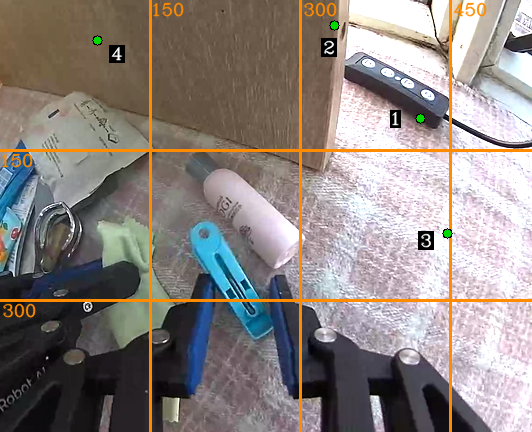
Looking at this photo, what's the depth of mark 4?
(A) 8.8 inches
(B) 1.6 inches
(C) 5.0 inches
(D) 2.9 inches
(C)
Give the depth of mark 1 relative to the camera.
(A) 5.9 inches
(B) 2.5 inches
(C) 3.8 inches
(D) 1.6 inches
(A)
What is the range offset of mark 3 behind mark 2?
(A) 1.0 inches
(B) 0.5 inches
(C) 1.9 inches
(C)
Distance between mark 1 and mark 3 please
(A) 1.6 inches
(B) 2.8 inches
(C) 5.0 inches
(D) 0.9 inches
(B)
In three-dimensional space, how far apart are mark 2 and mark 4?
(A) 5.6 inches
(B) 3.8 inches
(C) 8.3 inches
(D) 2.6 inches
(A)
